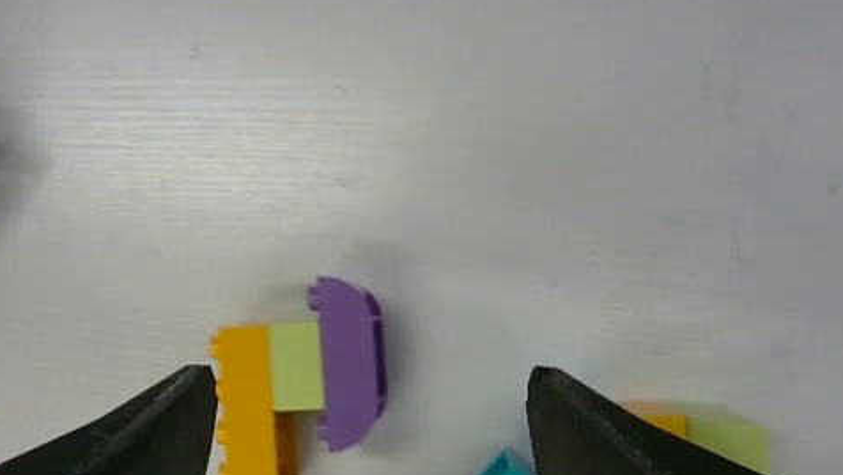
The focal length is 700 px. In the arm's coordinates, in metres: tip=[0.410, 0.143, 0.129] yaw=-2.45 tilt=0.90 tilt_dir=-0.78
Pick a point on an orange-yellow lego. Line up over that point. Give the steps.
Orange-yellow lego: at (257, 436)
Where the gripper would land: (413, 350)
Offset right in the image: about -0.053 m
Offset up in the image: about -0.030 m
Image right, in the arm's axes = (cos(yaw), sin(yaw)) = (cos(-2.45), sin(-2.45)) = (-0.770, -0.638)
Image up, in the arm's axes = (-sin(yaw), cos(yaw)) = (0.638, -0.770)
Move = offset right * image right + offset up * image up = -0.053 * (-0.770, -0.638) + (-0.030) * (0.638, -0.770) = (0.022, 0.057) m
Goal = tip + move = (0.410, 0.143) + (0.022, 0.057) = (0.432, 0.200) m
Length of the move = sqrt(0.022^2 + 0.057^2) = 0.061 m
Already lined up (within 0.02 m)? 0.061 >= 0.02, so no
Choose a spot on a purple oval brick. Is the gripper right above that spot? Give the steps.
Purple oval brick: at (348, 309)
Where the gripper would land: (413, 350)
Offset right in the image: about -0.021 m
Offset up in the image: about 0.016 m
Image right, in the arm's axes = (cos(yaw), sin(yaw)) = (cos(-2.45), sin(-2.45)) = (-0.770, -0.638)
Image up, in the arm's axes = (-sin(yaw), cos(yaw)) = (0.638, -0.770)
Move = offset right * image right + offset up * image up = -0.021 * (-0.770, -0.638) + 0.016 * (0.638, -0.770) = (0.026, 0.001) m
Goal = tip + move = (0.410, 0.143) + (0.026, 0.001) = (0.436, 0.144) m
Length of the move = sqrt(0.026^2 + 0.001^2) = 0.026 m
Lined up (within 0.02 m)? 0.026 >= 0.02, so no
